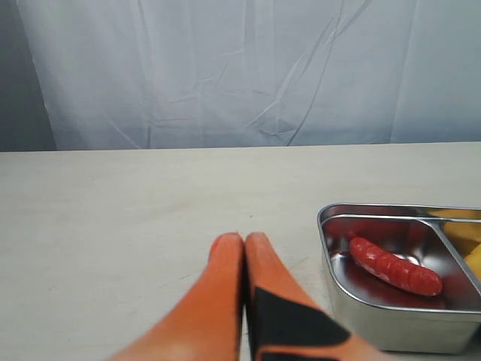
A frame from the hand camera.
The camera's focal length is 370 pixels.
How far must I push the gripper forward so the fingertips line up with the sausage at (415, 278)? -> About 207 millimeters.
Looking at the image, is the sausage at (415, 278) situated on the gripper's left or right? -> Right.
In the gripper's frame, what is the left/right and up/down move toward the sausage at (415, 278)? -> 173 millimeters right, 165 millimeters down.
